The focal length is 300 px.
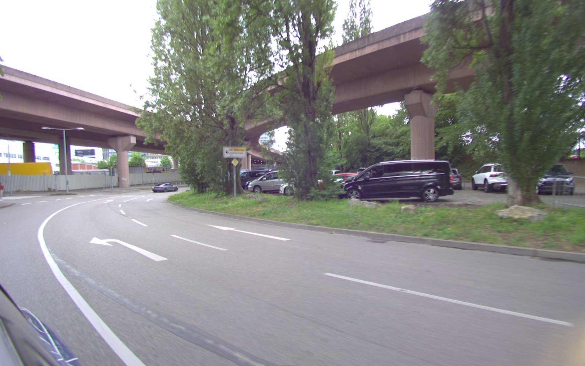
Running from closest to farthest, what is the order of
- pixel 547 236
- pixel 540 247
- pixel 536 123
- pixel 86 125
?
pixel 540 247 < pixel 547 236 < pixel 536 123 < pixel 86 125

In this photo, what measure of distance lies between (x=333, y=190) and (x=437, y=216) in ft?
16.7

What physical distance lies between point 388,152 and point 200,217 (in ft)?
109

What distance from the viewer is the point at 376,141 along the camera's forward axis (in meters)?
45.6

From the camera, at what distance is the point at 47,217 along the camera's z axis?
14.9 meters

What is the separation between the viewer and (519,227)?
7.86 meters

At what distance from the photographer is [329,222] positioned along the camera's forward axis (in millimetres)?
10397

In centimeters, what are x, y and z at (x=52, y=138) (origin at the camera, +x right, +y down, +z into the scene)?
(-4700, -853, 6070)

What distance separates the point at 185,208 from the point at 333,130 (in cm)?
1099

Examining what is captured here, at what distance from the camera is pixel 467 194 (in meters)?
17.4

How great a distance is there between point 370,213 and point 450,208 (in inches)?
108

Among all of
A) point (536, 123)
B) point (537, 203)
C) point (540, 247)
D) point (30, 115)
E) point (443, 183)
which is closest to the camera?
point (540, 247)

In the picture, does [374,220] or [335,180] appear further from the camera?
[335,180]

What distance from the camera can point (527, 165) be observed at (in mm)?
9175

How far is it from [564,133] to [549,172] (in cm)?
130

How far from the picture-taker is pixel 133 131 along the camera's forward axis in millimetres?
59584

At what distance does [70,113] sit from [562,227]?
57226 mm

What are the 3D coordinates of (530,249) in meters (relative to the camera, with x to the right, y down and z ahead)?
(5.08, 1.37, 6.38)

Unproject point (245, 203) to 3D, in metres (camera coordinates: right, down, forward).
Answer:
(-2.41, 1.17, 17.01)

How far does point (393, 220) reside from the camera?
9.93 m

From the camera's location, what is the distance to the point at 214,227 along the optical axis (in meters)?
11.1

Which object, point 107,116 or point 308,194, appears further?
point 107,116

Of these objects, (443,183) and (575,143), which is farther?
(443,183)
